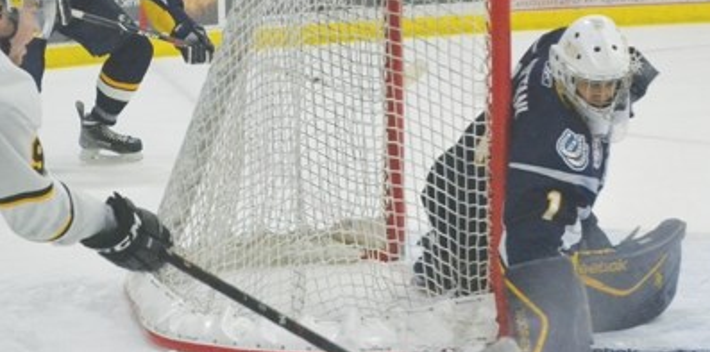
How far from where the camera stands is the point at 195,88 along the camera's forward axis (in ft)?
60.1

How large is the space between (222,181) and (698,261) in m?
1.67

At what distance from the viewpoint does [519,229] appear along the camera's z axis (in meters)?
8.33

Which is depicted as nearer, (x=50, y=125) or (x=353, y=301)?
(x=353, y=301)

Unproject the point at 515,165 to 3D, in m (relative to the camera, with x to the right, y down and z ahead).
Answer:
(0.34, -0.02, 8.24)

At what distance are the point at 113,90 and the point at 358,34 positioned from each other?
4970 millimetres

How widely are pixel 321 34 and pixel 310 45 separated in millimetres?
39

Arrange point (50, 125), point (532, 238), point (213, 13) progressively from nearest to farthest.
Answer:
point (532, 238)
point (50, 125)
point (213, 13)

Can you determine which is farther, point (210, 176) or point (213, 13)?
point (213, 13)

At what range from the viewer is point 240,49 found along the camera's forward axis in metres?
9.48

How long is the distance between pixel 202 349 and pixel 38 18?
1733 millimetres

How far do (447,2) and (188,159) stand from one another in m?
0.80

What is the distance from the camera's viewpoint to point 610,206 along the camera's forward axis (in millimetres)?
12222

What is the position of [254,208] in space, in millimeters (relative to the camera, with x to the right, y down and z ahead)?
(-234, 75, 9105)

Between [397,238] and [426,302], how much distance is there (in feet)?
3.31

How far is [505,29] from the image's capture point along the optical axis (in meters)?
8.39

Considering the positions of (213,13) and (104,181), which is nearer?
(104,181)

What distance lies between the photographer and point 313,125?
9243 millimetres

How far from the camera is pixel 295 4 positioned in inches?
363

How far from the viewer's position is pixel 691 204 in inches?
477

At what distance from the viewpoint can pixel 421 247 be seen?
9048 mm

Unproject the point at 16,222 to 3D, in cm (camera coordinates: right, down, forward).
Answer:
(-55, 8, 636)

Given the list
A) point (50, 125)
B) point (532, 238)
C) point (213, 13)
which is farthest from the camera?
point (213, 13)
